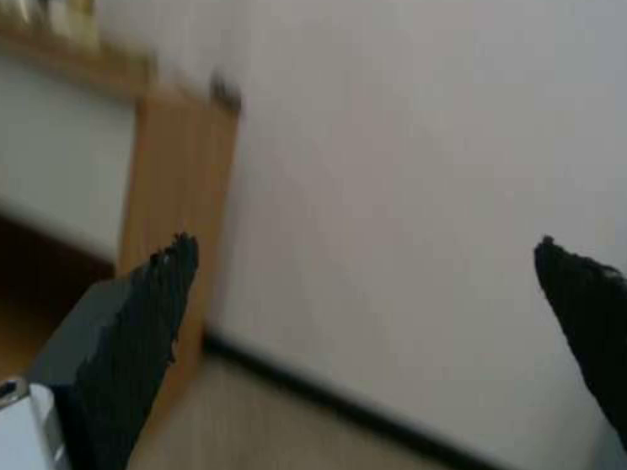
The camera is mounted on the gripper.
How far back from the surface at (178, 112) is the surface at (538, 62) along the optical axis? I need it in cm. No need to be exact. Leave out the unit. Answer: 15
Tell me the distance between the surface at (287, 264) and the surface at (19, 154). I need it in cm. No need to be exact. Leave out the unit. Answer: 48
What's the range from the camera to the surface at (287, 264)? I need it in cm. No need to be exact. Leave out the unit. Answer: 85
